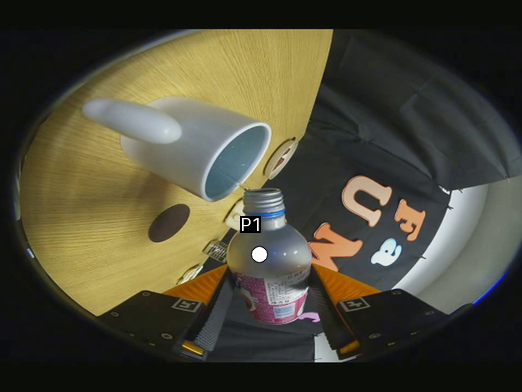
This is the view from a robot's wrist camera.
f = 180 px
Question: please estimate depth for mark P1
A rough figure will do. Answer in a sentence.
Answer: Mark P1 is at a depth of 109 mm.

